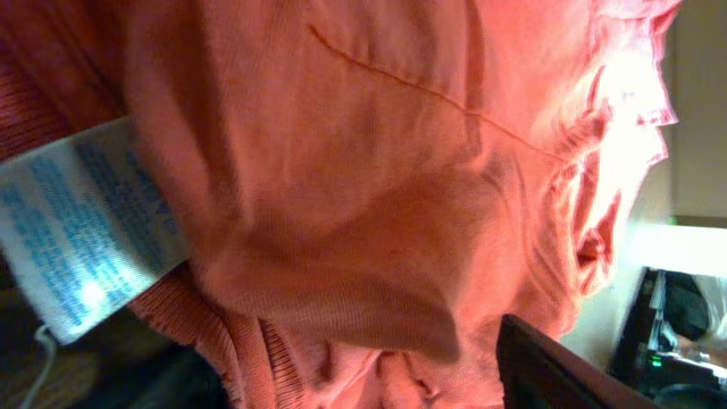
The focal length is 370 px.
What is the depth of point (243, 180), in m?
0.079
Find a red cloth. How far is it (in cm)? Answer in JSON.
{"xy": [400, 148], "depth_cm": 11.2}
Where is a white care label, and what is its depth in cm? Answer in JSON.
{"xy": [92, 240], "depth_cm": 7.2}
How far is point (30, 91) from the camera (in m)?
0.067
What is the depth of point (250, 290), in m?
0.079
